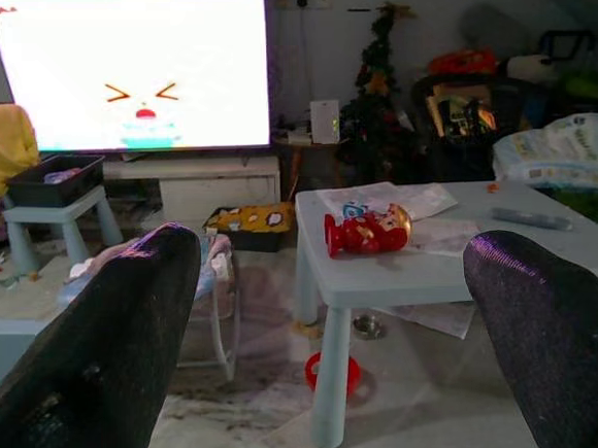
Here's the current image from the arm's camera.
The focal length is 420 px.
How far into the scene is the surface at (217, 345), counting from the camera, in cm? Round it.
103 cm, roughly.

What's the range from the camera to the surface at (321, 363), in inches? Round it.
It's roughly 36 in from the lens.

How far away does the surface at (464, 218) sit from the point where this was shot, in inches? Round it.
Approximately 41 in.

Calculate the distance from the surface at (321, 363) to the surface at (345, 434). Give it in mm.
Looks like 238 mm.

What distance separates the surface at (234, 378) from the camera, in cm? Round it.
116 cm from the camera.

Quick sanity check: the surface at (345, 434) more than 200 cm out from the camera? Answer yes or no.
No

